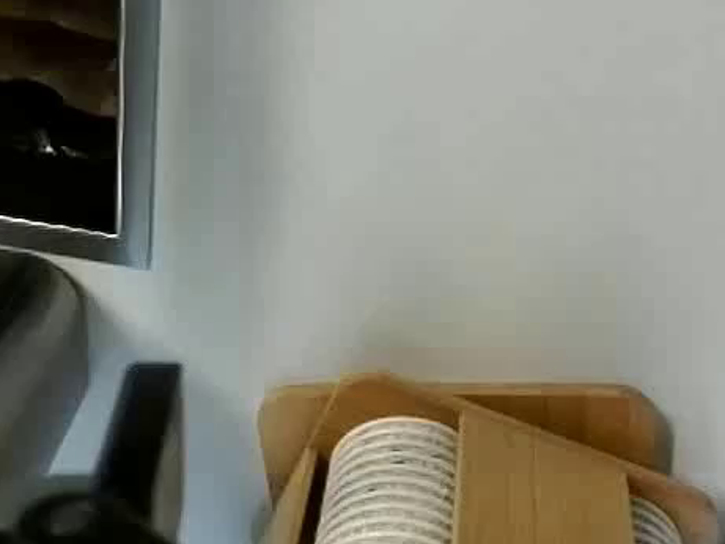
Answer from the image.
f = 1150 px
1. Estimate the distance between the camera and the spot at <304, 178>. Answer in centimetres. Return JSON.
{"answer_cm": 58.1}
2. whats closer to the camera the spot at <249, 475> or the spot at <697, 148>
Return JSON.
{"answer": "spot at <697, 148>"}
3. How far off is the spot at <233, 360> from whoever took this picture in centimetres? Return JSON.
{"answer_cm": 64.9}
4. does the spot at <543, 419> sit further than 34 centimeters away from the lens
Return JSON.
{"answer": true}
5. What is the direct line distance between the spot at <60, 269> and the spot at <233, 360> in centimetres? Return JSON.
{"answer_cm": 10.9}
6. Please report the distance between the lens and the spot at <434, 209>. Answer in centimetres. Return JSON.
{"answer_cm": 58.1}
